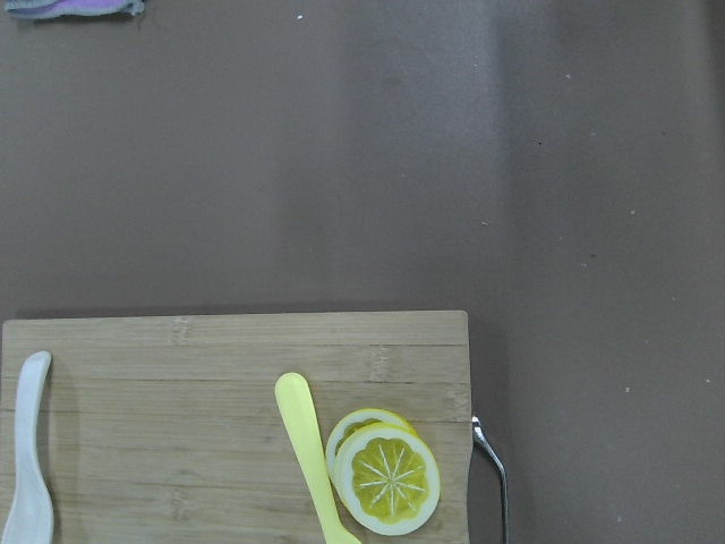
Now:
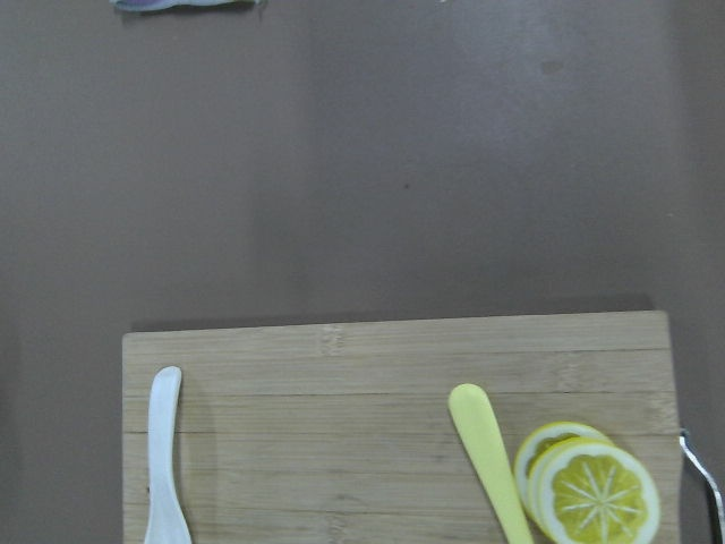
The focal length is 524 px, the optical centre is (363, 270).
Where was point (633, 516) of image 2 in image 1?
[419, 493]
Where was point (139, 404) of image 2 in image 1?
[15, 384]
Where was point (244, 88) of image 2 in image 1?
[121, 95]
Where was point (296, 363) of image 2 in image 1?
[150, 350]
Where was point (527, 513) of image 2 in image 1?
[334, 490]
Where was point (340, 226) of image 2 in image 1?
[200, 225]
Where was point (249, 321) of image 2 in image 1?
[118, 311]
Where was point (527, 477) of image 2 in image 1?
[335, 457]
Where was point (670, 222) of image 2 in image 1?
[482, 230]
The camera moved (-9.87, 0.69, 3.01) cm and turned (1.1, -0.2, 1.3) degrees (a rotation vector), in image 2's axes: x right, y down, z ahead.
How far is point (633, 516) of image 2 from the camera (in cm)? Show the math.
In image 1: (419, 493)
Lens distortion: small
Corrected for the turn = (419, 493) rotated by (-1.1, 0.2, -1.3) degrees = (427, 504)
Shift in x = 427 - 633 = -206 px
Pixels from centre = 427 - 363 = 64 px
Depth = (focal length * move right - pixels from centre * move ahead) / shift = (524 * (-9.87) - 64 * 3.01) / (-206) = (-5171.88 - 192.64) / (-206) = -5364.52 / (-206) = 26.0 cm
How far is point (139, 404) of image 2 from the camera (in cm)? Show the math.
In image 1: (15, 384)
Lens distortion: small
Corrected for the turn = (15, 384) rotated by (-1.1, 0.2, -1.3) degrees = (19, 402)
Shift in x = 19 - 139 = -120 px
Pixels from centre = 19 - 363 = -344 px
Depth = (focal length * move right - pixels from centre * move ahead) / shift = (524 * (-9.87) - (-344) * 3.01) / (-120) = (-5171.88 - (-1035.44)) / (-120) = -4136.44 / (-120) = 34.5 cm
